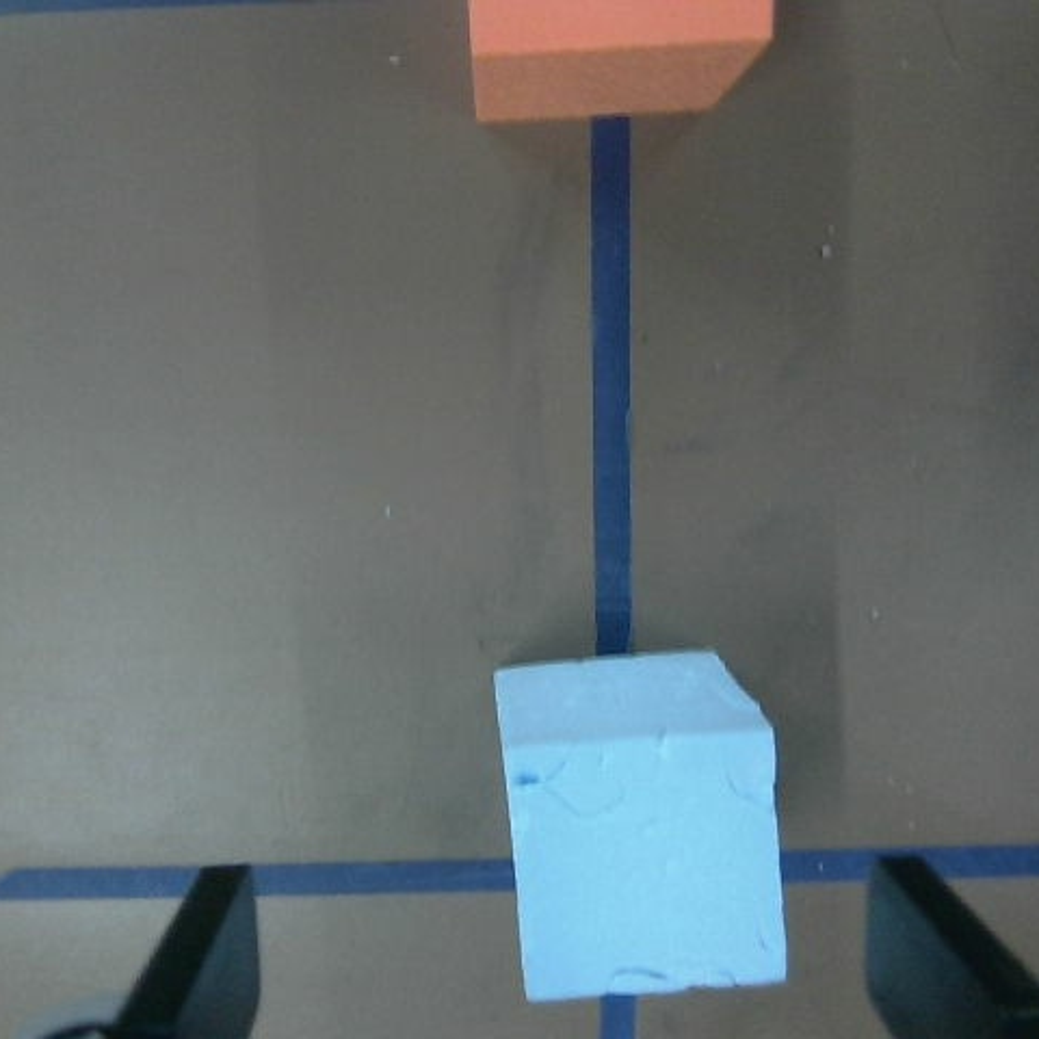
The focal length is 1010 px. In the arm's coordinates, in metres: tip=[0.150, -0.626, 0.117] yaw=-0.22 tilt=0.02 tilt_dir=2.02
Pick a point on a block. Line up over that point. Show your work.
Block: at (637, 756)
Going straight down, the gripper lands at: (539, 758)
Error right in the image: about 0.021 m
Error up in the image: about -0.001 m
Image right, in the arm's axes = (cos(yaw), sin(yaw)) = (cos(-0.22), sin(-0.22)) = (0.976, -0.218)
Image up, in the arm's axes = (-sin(yaw), cos(yaw)) = (0.218, 0.976)
Move = error right * image right + error up * image up = 0.021 * (0.976, -0.218) + (-0.001) * (0.218, 0.976) = (0.020, -0.006) m
Goal = tip + move = (0.150, -0.626) + (0.020, -0.006) = (0.170, -0.632) m
Distance to move = sqrt(0.020^2 + (-0.006)^2) = 0.021 m
Lined up to begin with (within 0.02 m)? 0.021 >= 0.02, so no
